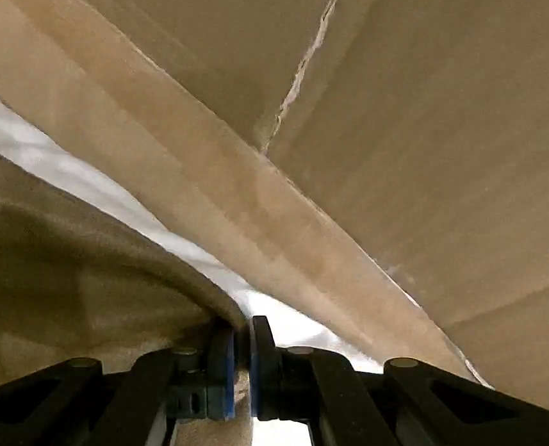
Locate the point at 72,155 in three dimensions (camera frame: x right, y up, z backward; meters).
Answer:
(-0.085, 0.028, -0.188)

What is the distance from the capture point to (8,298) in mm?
140

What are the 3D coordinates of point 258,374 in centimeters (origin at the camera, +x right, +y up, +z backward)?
(-0.3, -3.2, -9.8)

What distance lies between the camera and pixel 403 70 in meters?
0.147

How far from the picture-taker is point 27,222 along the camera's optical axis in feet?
0.475

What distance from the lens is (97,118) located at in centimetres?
20.6

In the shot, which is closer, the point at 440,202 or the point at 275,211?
the point at 440,202

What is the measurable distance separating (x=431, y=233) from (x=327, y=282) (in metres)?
0.050

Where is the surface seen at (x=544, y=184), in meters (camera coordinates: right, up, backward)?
(0.086, 0.012, -0.134)

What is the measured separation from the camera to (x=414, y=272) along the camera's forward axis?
0.677ft

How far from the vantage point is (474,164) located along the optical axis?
5.94 inches

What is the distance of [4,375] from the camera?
0.132 metres

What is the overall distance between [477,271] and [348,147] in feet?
0.236

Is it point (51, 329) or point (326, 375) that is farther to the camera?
point (51, 329)

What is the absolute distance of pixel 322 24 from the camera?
0.513ft

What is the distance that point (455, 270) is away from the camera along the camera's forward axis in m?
0.188

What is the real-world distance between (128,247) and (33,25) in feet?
0.511

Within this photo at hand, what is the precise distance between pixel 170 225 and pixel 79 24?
0.428ft

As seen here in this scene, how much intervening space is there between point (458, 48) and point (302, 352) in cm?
9.6

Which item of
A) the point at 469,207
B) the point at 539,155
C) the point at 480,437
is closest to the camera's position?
the point at 480,437

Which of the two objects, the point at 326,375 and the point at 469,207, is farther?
the point at 469,207

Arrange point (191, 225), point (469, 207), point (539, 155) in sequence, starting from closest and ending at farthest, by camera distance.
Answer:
point (539, 155) < point (469, 207) < point (191, 225)

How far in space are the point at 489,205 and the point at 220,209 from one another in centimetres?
11.0
